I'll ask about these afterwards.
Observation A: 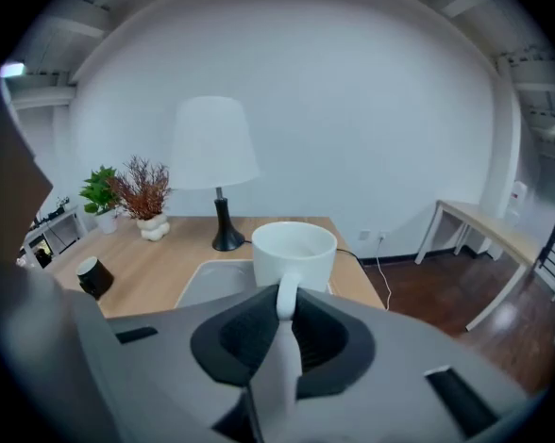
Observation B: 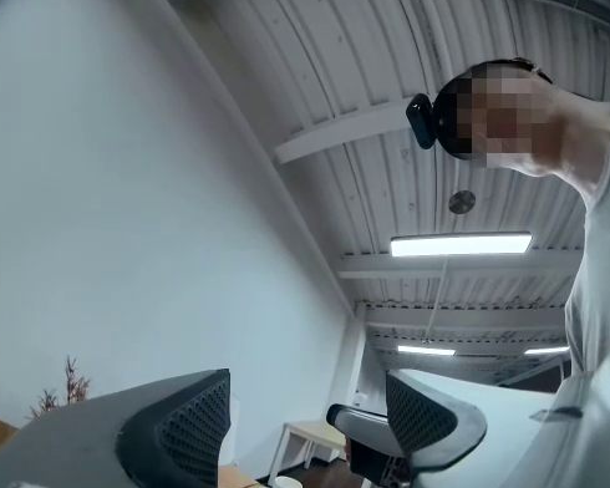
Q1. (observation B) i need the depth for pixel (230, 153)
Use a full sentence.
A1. From where the picture was taken, pixel (230, 153) is about 136.3cm away.

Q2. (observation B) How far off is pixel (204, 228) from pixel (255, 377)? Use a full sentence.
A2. A straight line from pixel (255, 377) to pixel (204, 228) would be 120.5cm long.

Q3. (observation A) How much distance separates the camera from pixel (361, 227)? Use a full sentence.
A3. The camera sees pixel (361, 227) at a depth of 107.5cm.

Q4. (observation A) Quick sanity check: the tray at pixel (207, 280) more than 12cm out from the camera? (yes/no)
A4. yes

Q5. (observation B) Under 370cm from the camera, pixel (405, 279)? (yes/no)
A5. yes

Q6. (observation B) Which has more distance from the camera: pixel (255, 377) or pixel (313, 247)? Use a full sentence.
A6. Of pixel (313, 247) and pixel (255, 377), the one sitting further away is pixel (313, 247).

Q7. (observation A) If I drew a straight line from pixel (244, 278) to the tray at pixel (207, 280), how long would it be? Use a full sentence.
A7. Between pixel (244, 278) and the tray at pixel (207, 280), the distance is 6.5cm.

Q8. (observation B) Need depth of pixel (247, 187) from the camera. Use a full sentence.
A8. The picture puts pixel (247, 187) at a depth of 147.0cm.

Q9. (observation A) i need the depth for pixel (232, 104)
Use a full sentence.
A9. The distance between the lens and pixel (232, 104) is 22.2cm.

